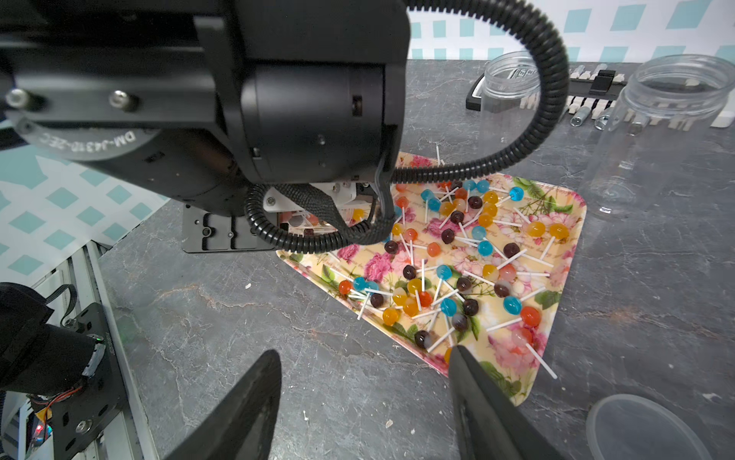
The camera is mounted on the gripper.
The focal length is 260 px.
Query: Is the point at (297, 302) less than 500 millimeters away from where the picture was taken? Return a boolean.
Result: true
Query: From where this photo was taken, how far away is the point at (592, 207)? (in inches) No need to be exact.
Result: 10 inches
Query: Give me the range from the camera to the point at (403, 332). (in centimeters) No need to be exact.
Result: 24 centimeters
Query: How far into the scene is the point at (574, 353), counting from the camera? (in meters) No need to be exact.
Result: 0.20 meters
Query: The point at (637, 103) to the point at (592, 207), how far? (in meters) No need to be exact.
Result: 0.10 meters
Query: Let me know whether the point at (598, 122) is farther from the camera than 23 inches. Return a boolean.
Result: false
